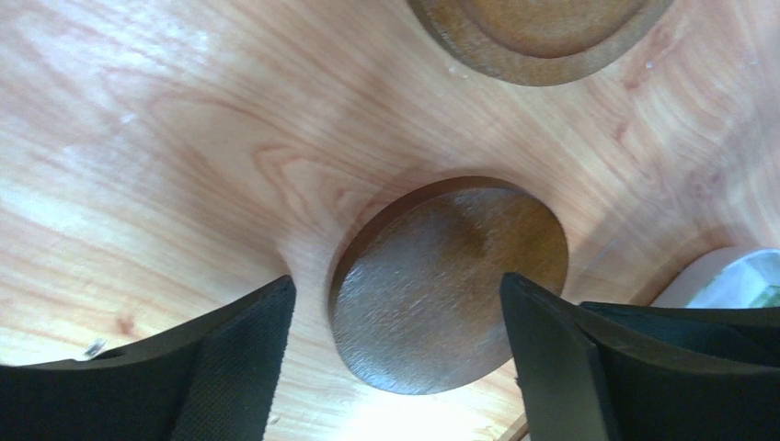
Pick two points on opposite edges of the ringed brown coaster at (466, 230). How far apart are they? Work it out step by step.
Actual size ≈ 10.6 cm
Opposite edges: (368, 383), (515, 187)
Size in the image = √((515 - 368)² + (383 - 187)²) = 245 px
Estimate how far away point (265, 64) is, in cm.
11.5
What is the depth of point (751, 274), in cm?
25.2
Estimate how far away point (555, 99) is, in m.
0.151
